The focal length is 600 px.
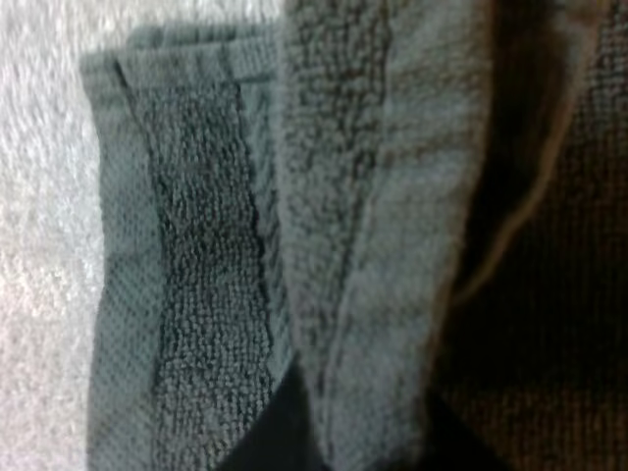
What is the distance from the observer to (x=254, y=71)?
0.137m

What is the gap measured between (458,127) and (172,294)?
3.50 inches

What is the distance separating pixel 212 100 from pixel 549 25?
0.247ft

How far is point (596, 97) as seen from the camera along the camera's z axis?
11.7 cm

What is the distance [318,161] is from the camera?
9.9cm

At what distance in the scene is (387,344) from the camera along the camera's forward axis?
0.293ft

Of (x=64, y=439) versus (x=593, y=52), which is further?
(x=64, y=439)

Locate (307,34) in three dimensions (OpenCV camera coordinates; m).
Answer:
(-0.002, -0.034, 0.098)

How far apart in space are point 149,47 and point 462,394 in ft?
0.358

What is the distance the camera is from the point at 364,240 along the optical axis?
0.095m

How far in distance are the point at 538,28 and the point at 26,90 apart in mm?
149

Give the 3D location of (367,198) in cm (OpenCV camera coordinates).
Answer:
(0.7, -0.7, 9.6)

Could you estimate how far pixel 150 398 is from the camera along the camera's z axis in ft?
0.526

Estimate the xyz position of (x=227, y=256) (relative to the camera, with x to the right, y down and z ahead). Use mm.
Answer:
(-23, 3, 146)

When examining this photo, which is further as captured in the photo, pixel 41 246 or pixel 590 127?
pixel 41 246

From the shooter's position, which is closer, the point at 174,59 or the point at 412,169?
the point at 412,169

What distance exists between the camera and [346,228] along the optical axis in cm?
9.6

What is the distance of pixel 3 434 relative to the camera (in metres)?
0.219

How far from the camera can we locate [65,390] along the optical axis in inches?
8.07

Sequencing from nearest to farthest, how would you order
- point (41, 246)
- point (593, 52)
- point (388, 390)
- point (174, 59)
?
1. point (388, 390)
2. point (593, 52)
3. point (174, 59)
4. point (41, 246)

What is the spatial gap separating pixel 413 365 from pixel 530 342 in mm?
48

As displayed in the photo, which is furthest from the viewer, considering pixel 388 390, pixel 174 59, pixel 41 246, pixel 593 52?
pixel 41 246
